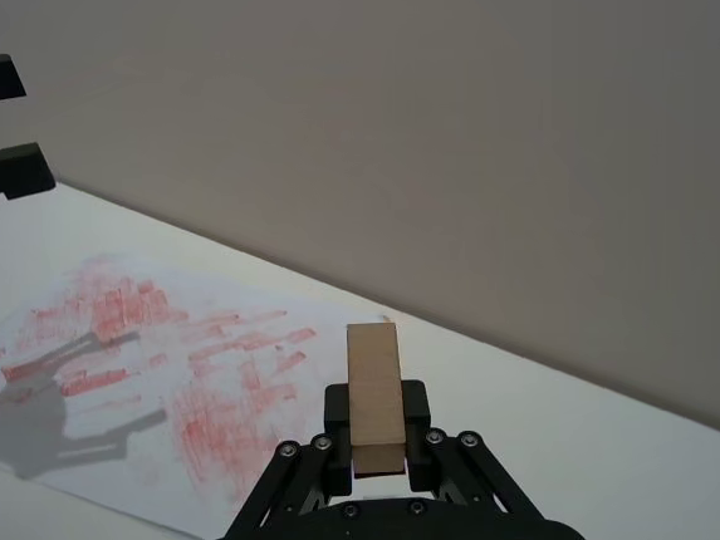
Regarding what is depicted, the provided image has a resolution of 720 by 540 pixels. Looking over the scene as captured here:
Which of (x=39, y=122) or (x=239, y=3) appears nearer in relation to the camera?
(x=239, y=3)

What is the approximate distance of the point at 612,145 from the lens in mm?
268

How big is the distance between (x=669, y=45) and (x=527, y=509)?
0.746 feet

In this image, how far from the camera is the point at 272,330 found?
372mm

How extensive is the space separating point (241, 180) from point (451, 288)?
20.1 cm

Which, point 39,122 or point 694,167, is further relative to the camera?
point 39,122

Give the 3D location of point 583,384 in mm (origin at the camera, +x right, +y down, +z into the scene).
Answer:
(153, 79, 336)

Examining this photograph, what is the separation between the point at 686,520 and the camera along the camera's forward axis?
0.268 meters

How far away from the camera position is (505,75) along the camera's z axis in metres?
0.279

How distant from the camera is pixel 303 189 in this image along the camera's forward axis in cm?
40.1

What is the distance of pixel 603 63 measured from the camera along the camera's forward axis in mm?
251

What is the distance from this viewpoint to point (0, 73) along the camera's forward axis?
0.759 feet

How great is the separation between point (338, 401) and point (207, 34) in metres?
0.315

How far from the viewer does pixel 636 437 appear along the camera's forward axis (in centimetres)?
30.5

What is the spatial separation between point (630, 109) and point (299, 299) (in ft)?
0.855

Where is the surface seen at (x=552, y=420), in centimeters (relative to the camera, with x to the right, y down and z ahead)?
(12.4, 9.7, 31.6)

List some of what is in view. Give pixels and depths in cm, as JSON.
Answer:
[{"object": "stamp", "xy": [375, 397], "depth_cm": 16.5}]

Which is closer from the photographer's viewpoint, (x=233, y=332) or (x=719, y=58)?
(x=719, y=58)
